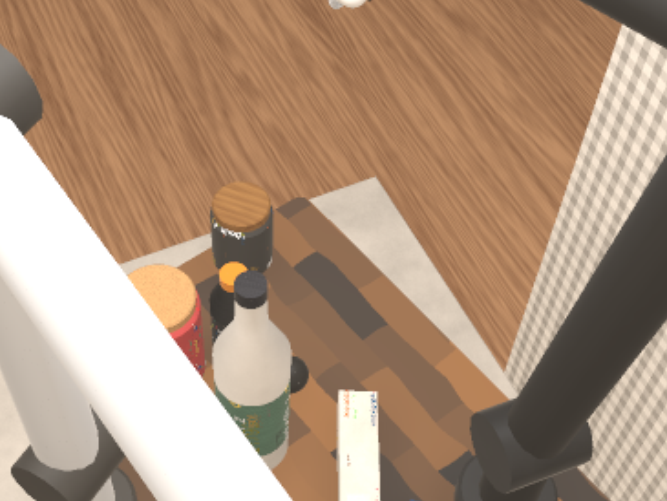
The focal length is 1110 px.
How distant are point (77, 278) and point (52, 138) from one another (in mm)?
2026

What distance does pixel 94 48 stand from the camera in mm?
2744

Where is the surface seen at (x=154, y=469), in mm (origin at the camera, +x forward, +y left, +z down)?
(589, 95, 116)

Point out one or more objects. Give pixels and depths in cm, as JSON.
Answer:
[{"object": "box", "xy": [359, 479], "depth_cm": 115.2}, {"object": "jar", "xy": [242, 225], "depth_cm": 125.9}, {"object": "bottle", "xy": [254, 370], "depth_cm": 103.3}]

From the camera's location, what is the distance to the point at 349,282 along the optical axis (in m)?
1.349

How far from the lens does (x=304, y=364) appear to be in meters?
1.235

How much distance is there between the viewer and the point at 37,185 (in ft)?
2.114

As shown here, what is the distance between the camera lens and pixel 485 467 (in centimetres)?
107.3

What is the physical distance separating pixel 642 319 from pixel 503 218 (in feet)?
5.635

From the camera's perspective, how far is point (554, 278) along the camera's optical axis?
6.118 feet

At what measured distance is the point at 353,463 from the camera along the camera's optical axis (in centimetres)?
116.3

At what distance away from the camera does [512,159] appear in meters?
2.589

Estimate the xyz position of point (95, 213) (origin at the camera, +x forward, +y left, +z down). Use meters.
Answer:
(2.435, 0.523, -0.082)

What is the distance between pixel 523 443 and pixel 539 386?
98mm
